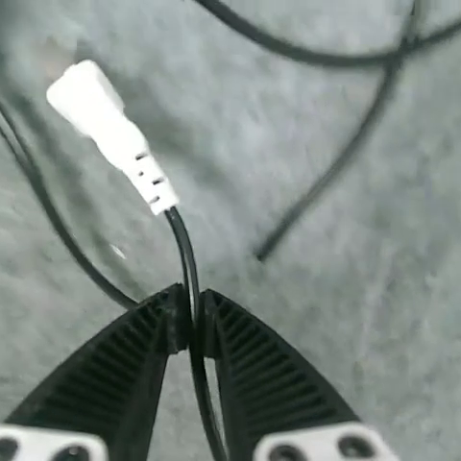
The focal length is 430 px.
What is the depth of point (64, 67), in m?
0.12
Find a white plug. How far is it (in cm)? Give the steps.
Position in the image: (109, 130)
Edges: (63, 73), (176, 204)
Size in pixels = √((176 − 63)² + (204 − 73)²) = 173 px
True size ≈ 4.0 cm
Distance = focal length × true size / size in pixels = 430 × 4.0 / 173 = 9.9 cm
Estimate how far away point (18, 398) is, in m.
0.16
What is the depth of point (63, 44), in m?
0.12
